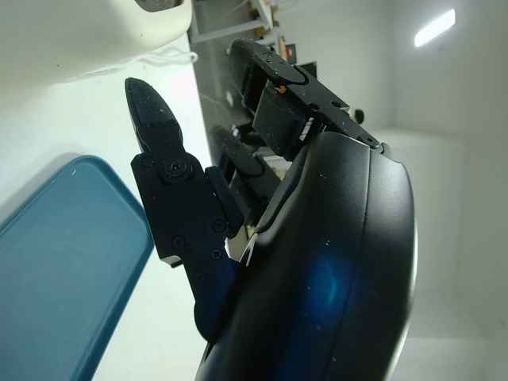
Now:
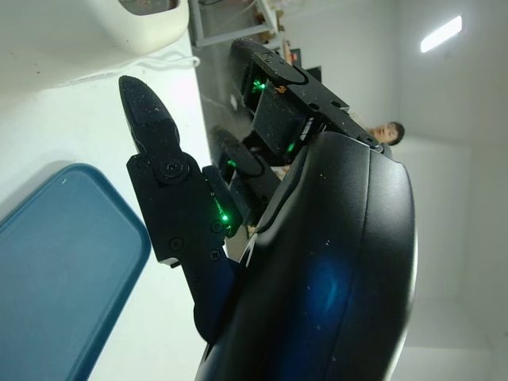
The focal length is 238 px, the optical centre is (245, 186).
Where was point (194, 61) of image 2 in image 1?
[192, 57]
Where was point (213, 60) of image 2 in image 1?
[208, 56]
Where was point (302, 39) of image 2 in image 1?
[296, 34]
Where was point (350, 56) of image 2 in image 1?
[345, 52]
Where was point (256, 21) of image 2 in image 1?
[251, 16]
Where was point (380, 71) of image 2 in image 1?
[375, 66]
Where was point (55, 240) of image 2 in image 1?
[67, 229]
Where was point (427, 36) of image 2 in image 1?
[420, 31]
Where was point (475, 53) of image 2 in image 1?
[468, 47]
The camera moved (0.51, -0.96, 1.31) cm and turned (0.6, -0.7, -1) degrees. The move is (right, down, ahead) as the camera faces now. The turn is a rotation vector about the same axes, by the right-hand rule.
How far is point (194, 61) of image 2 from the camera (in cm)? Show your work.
Match in image 1: (192, 57)
Lens distortion: small
Corrected for the turn = (192, 57) rotated by (-0.6, 0.7, 1) degrees = (198, 60)
Shift in x = 198 - 194 = 4 px, too small to triangulate
Depth: about 52.3 cm
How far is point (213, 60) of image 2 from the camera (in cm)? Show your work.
Match in image 1: (208, 56)
Lens distortion: small
Corrected for the turn = (208, 56) rotated by (-0.6, 0.7, 1) degrees = (213, 59)
Shift in y = 59 - 60 = -1 px, too small to triangulate
Depth: about 255.8 cm
